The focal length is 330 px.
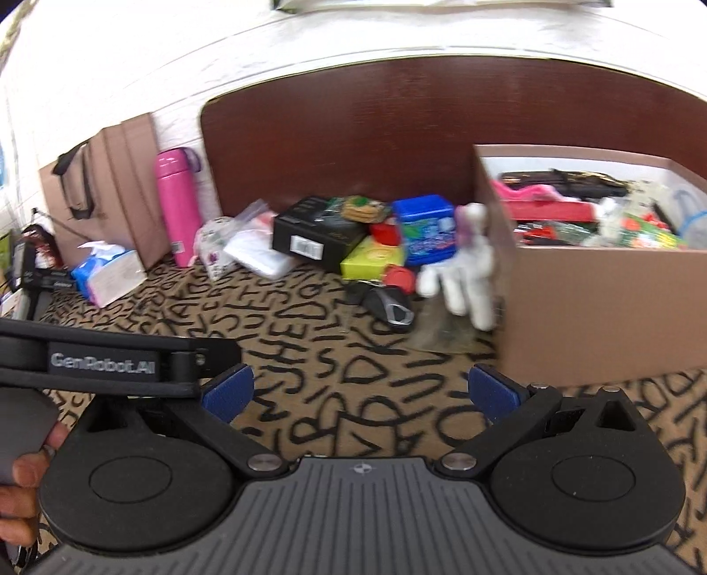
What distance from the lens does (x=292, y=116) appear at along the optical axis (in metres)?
0.396

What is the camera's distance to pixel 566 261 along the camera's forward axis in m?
0.147

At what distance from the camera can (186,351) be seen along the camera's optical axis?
0.322 feet

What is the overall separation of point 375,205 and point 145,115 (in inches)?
17.16

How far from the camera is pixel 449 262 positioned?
0.316 metres

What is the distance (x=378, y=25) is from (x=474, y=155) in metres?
0.213

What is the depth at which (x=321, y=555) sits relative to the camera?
0.035m

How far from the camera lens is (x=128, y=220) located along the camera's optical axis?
0.426 metres

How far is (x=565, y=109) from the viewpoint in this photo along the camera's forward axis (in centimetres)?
30.6

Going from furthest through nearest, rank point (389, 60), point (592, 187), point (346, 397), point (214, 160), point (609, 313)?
point (214, 160), point (389, 60), point (592, 187), point (346, 397), point (609, 313)

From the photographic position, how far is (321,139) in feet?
1.332

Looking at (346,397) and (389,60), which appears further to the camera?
(389,60)

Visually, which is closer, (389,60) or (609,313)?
(609,313)

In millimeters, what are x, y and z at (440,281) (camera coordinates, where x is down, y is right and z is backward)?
(-6, 69, -288)

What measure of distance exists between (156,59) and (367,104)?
0.389 meters

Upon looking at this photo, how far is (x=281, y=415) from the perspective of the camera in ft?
0.724

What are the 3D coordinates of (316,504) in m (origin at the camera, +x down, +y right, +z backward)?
(0.036, -0.008, -0.046)

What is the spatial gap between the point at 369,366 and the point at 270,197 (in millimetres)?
323

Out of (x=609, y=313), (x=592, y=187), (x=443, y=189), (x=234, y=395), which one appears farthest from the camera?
(x=443, y=189)

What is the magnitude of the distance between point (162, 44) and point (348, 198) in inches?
17.00

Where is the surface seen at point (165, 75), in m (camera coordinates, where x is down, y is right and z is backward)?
(-0.353, -0.329, -0.392)

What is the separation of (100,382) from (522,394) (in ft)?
0.426
